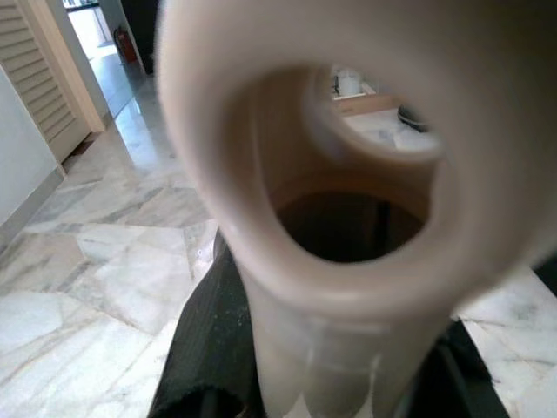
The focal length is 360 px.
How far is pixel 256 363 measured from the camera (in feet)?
0.218

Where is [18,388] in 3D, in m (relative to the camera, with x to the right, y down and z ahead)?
(-0.670, 0.462, 0.904)

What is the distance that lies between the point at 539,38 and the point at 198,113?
0.277 ft

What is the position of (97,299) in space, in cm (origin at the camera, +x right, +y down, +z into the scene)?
(-57.4, 28.6, 110.6)

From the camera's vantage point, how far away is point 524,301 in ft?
2.958

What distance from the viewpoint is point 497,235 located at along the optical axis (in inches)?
3.55

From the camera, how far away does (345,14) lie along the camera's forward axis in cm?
8.3

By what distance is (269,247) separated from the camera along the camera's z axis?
6.3cm

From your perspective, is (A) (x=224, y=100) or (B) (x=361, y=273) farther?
(A) (x=224, y=100)

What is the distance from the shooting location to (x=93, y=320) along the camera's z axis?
3.417 ft

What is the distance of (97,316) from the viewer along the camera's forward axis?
1048 millimetres

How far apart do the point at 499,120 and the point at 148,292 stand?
115.1 cm

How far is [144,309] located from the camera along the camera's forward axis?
1.045m

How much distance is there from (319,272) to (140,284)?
46.76 inches

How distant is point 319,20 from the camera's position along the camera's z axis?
0.276 feet

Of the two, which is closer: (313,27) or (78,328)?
(313,27)

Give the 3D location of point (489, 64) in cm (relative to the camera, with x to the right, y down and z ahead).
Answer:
(5.0, -3.5, 8.4)

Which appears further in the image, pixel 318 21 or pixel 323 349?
pixel 318 21

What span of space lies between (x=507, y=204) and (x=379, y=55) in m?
0.050

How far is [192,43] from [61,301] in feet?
4.197

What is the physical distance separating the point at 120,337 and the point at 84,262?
41.1 cm

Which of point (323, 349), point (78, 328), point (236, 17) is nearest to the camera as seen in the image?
point (323, 349)

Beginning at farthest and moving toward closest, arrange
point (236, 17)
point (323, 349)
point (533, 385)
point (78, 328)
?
point (78, 328) → point (533, 385) → point (236, 17) → point (323, 349)
